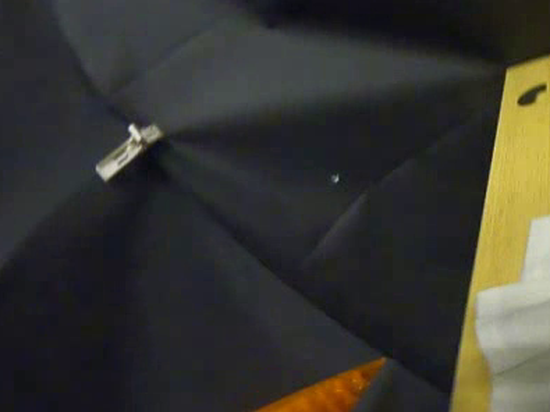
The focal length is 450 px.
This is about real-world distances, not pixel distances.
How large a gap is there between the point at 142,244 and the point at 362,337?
35.1 centimetres

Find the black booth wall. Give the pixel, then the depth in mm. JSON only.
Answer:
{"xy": [170, 75], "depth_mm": 606}

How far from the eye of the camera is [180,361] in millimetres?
532

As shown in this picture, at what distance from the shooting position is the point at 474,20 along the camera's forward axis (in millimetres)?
500

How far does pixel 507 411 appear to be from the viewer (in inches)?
8.30

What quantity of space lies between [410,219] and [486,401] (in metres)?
0.486

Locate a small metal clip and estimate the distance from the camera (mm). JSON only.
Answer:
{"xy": [128, 151], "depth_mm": 591}

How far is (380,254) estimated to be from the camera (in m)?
0.681

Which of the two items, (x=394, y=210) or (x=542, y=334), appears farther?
(x=394, y=210)

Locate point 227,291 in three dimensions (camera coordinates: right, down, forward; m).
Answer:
(-0.071, 0.126, 0.597)

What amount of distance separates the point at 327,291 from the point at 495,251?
14.32 inches

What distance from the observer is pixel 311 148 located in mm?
659

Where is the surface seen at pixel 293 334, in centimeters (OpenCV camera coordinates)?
(1.2, 19.7, 60.1)

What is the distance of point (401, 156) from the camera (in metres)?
0.668

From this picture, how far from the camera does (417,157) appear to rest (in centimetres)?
67.1

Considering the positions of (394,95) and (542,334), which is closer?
(542,334)

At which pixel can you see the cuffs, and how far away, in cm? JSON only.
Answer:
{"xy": [532, 382], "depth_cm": 21.1}

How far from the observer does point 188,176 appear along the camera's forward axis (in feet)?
2.084

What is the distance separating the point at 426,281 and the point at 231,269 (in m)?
0.312
